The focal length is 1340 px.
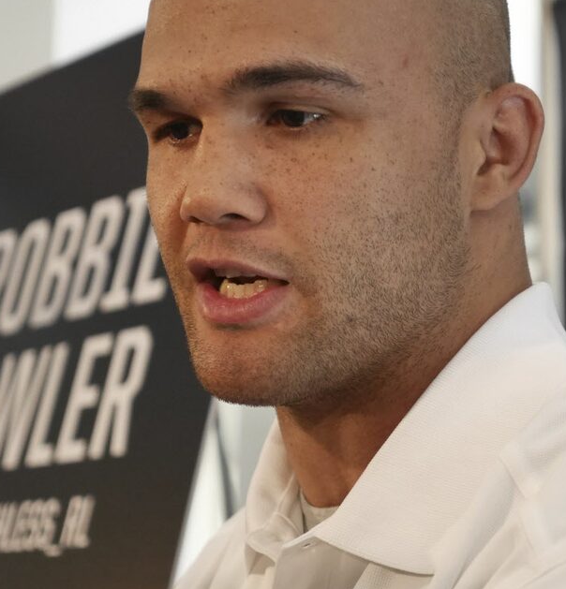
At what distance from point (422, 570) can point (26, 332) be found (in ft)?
7.12

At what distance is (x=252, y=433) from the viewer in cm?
359

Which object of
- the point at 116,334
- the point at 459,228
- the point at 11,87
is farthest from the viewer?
the point at 11,87

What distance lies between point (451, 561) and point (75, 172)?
2.20m

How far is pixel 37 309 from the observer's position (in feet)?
10.6

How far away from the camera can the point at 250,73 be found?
135 centimetres

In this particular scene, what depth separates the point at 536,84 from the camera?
3346 mm

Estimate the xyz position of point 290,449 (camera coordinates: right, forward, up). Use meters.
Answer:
(0.01, 1.51, -0.17)

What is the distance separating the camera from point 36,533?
2.90 m

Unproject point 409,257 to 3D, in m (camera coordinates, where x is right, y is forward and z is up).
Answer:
(0.13, 1.39, 0.04)

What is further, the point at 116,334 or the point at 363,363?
the point at 116,334

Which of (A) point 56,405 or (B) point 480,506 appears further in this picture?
(A) point 56,405

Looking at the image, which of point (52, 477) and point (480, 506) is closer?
point (480, 506)

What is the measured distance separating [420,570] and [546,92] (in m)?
2.19

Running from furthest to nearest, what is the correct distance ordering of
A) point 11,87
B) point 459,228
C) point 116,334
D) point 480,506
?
1. point 11,87
2. point 116,334
3. point 459,228
4. point 480,506

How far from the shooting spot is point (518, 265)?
1.48 meters

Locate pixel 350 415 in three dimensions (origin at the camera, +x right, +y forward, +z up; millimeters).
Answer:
(73, 1435, -129)

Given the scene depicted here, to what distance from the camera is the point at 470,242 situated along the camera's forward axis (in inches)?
56.6

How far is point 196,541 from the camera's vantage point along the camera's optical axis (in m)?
3.42

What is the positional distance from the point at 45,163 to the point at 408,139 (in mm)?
2093

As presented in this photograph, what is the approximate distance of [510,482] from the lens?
3.89ft

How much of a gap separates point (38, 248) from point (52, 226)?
8 cm

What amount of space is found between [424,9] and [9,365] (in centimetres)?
205
